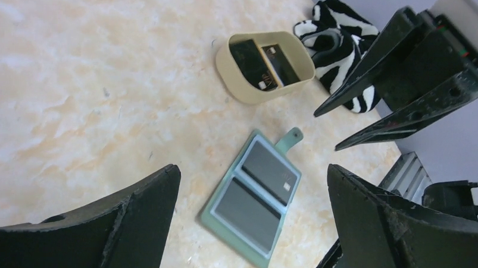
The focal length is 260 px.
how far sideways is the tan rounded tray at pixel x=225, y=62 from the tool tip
Left 3.7 cm
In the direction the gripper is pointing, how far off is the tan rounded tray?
About 22.7 cm
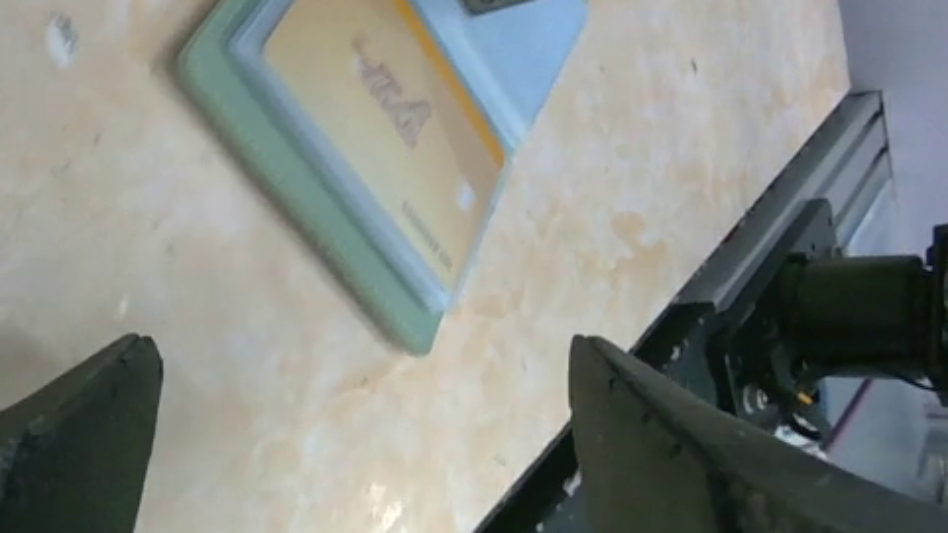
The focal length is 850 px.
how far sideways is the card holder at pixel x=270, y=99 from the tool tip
Left 2.0 cm
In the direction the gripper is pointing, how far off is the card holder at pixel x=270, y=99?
About 6.5 cm
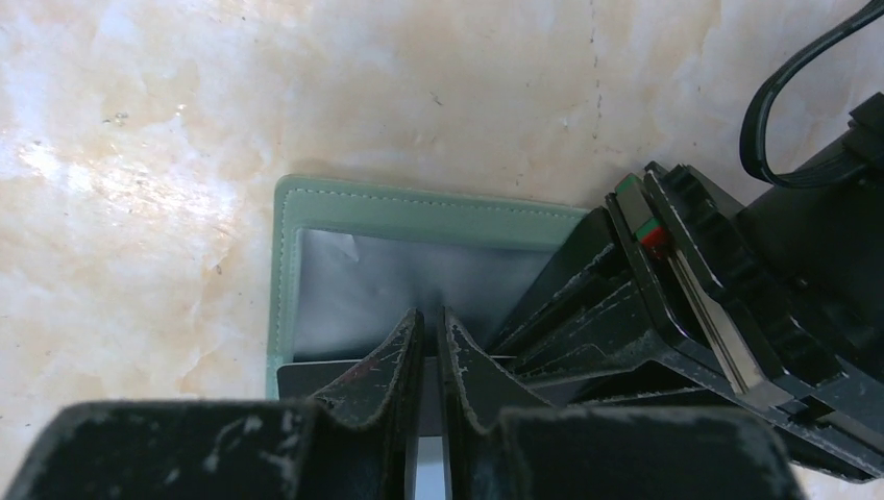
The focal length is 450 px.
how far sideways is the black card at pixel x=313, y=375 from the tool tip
Left 3.8 cm
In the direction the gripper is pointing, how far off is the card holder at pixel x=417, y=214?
About 1.8 cm
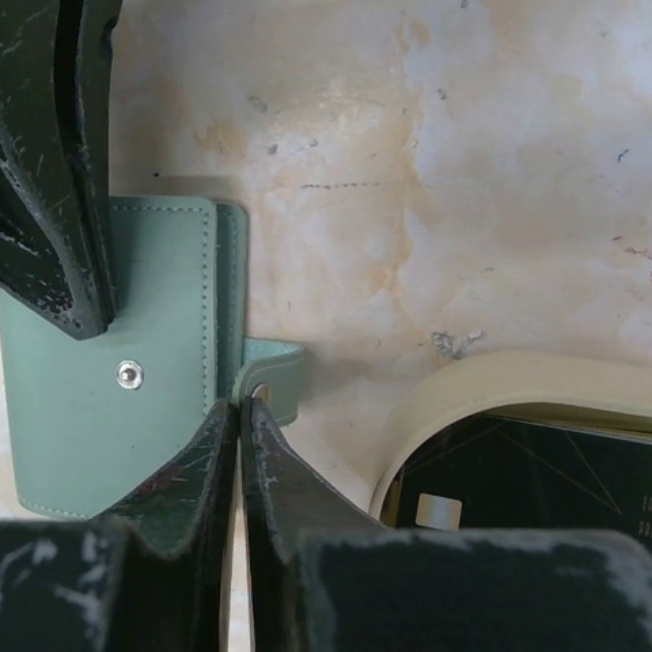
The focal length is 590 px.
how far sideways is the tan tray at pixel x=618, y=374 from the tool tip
Right 9.1 cm
